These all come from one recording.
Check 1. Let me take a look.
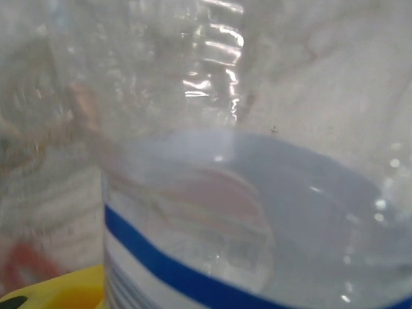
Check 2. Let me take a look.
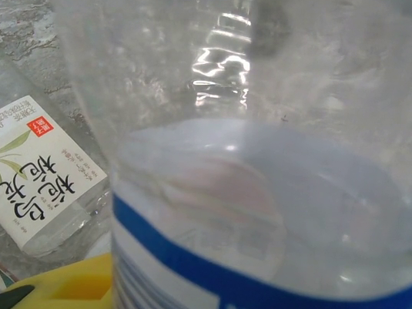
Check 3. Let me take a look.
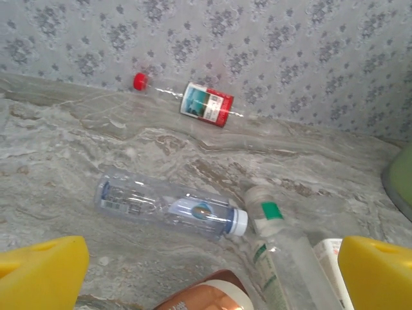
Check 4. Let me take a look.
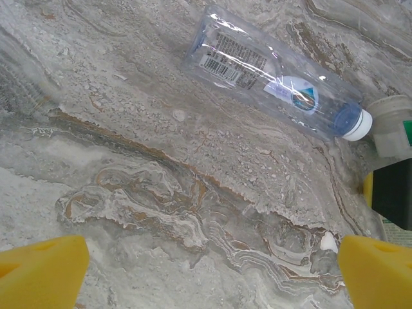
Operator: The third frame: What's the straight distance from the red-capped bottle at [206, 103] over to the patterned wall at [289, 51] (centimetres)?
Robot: Around 20.6 centimetres
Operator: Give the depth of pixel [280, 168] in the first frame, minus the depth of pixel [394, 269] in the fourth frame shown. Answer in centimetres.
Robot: 10.1 centimetres
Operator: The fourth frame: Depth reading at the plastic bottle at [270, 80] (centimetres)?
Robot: Around 19.2 centimetres
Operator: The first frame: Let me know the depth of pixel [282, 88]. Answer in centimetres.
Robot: Around 17.3 centimetres
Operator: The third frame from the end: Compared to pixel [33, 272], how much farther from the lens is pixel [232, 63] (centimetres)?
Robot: Around 11.9 centimetres
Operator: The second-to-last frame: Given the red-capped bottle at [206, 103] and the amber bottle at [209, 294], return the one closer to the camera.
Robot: The amber bottle
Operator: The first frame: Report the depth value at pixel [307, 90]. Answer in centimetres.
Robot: Around 17.3 centimetres
